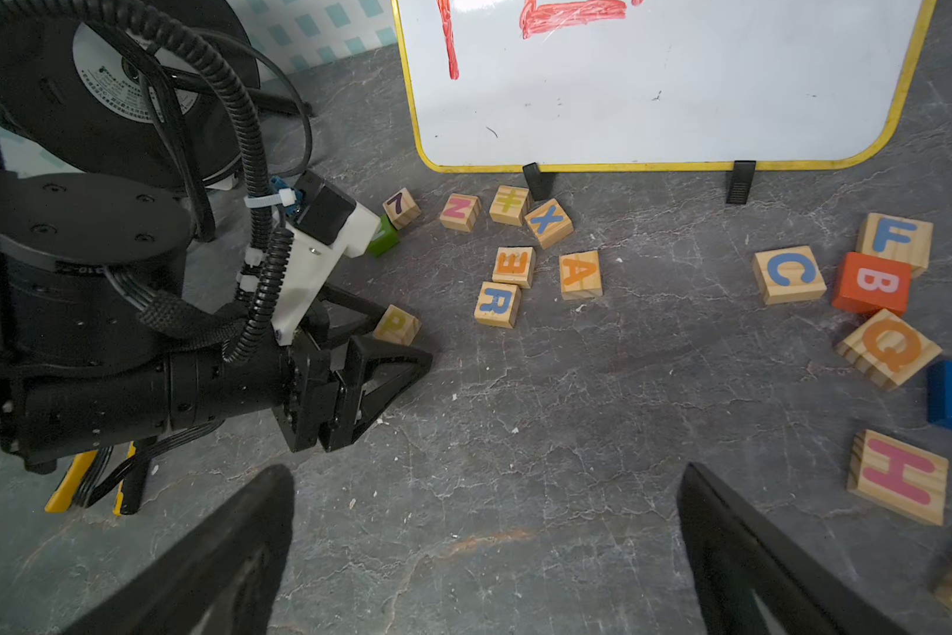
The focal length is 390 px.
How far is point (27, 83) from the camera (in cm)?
35.8
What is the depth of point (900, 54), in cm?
22.8
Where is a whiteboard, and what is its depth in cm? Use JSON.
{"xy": [693, 58], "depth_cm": 26.8}
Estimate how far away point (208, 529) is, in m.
0.074
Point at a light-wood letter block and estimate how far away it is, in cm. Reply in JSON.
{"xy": [786, 272], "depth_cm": 24.7}
